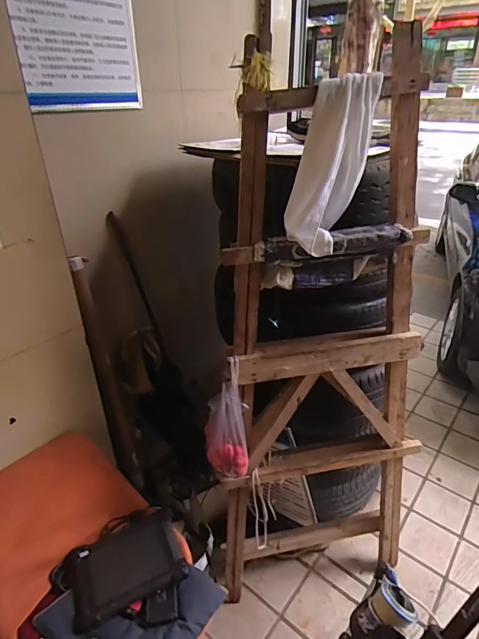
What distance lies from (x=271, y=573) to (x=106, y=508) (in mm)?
795

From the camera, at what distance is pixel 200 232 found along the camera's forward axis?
5.246 feet

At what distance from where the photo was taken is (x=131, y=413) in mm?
1601

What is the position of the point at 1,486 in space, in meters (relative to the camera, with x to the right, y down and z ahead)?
(-0.636, 0.448, 1.091)

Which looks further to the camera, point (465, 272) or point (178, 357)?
point (465, 272)

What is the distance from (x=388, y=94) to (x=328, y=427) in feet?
3.395

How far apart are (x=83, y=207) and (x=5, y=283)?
0.344 m

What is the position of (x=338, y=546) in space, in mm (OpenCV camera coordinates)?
(403, 920, 1655)

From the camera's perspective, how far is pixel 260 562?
1683 mm

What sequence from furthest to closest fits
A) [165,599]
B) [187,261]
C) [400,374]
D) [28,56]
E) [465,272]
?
[465,272], [187,261], [400,374], [165,599], [28,56]

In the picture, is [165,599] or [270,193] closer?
[270,193]

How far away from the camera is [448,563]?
1.609m

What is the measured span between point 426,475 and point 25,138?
6.896ft

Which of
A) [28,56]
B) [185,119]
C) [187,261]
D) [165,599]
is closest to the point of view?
[28,56]

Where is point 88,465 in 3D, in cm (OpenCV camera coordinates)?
(-44.9, 43.3, 120.9)

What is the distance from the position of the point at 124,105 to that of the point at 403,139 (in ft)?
2.642

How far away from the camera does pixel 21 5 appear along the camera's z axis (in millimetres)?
963

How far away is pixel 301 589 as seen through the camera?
156.5 centimetres

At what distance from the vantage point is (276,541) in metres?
1.514

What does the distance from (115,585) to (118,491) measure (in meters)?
0.249

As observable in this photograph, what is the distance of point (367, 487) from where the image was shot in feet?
5.813

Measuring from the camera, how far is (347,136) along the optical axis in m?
0.961
